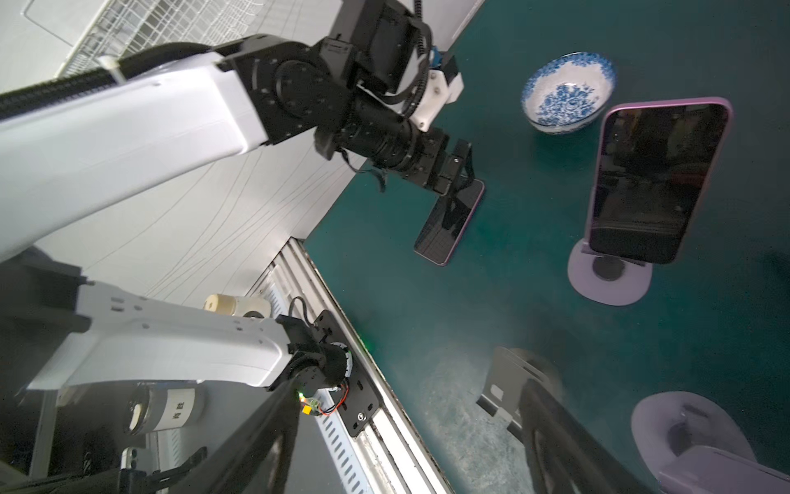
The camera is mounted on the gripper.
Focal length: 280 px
### Looking at a transparency of this image from the side where it reads correctly, is the pink-cased phone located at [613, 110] to the right or left?
Right

### Because of the pink-cased phone, which side of the frame is the risky lane, left or right?
Right

